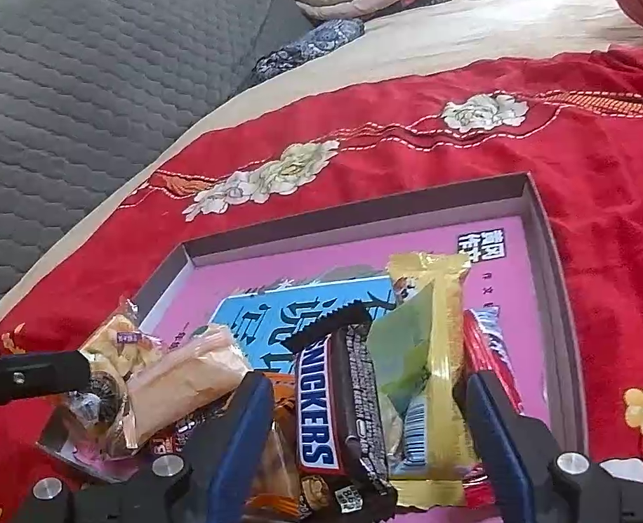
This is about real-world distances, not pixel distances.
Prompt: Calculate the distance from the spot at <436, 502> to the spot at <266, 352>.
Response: The distance is about 145 mm.

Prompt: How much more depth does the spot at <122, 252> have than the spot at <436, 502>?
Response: 362 mm behind.

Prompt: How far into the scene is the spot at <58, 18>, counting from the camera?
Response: I'd say 736 mm.

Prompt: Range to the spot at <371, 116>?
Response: Somewhere near 523 mm.

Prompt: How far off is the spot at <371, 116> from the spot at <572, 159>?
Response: I'd say 287 mm.

